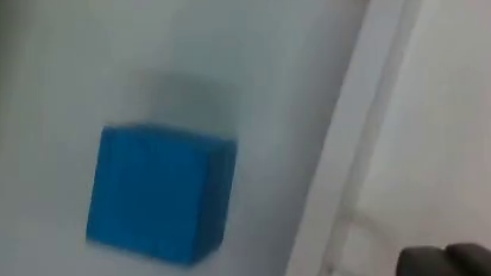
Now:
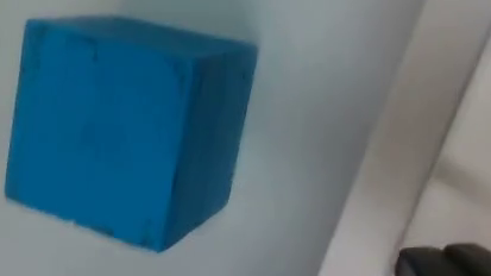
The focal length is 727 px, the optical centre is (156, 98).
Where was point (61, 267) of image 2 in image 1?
out of view
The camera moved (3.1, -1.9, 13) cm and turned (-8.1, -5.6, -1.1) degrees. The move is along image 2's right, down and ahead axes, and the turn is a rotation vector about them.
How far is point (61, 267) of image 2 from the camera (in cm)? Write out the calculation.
Same point in image 1: out of view, so can't triangulate
Depth ≈ 27.8 cm
